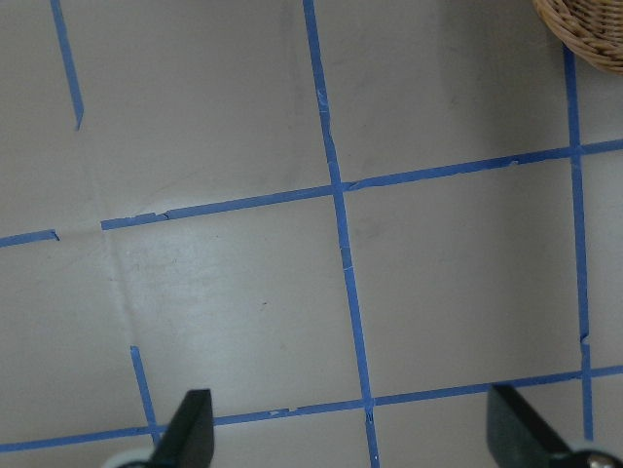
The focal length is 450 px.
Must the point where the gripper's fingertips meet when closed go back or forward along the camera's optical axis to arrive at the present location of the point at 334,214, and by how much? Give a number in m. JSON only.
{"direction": "forward", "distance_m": 0.301}

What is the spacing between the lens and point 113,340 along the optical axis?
19.48 inches

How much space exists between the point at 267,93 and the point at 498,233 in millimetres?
272

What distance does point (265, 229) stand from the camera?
1.528ft

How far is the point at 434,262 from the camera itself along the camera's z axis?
466mm

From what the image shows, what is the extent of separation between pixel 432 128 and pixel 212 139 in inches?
8.60

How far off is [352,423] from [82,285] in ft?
1.093

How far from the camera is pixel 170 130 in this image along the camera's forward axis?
1.478ft

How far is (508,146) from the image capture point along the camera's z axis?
1.453 feet

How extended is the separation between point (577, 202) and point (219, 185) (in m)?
0.362

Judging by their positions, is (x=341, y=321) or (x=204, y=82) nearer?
(x=204, y=82)

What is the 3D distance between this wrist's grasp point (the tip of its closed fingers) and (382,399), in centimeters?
36.5

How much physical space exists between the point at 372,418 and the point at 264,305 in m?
0.177

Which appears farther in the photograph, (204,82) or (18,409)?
(18,409)

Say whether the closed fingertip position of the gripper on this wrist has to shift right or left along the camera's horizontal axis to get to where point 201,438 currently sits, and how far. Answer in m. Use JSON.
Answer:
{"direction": "left", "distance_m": 0.045}

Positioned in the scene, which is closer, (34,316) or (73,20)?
(73,20)

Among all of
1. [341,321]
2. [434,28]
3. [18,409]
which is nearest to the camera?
[434,28]

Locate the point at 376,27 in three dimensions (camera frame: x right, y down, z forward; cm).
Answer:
(5.6, -19.2, 42.6)

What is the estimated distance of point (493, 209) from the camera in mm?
454

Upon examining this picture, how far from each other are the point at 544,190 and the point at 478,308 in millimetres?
137

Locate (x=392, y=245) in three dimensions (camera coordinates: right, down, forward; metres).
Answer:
(0.078, 0.015, 0.464)

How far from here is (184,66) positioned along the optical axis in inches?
17.27

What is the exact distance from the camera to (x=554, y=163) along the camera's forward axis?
444mm

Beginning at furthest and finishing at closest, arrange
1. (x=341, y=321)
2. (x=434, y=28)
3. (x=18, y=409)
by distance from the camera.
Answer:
(x=18, y=409)
(x=341, y=321)
(x=434, y=28)

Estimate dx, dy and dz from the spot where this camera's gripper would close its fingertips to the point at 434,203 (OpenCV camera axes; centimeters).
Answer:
(10.8, -8.8, 29.6)

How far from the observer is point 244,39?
432mm

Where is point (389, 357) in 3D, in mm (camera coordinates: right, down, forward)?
(79, 137, 487)
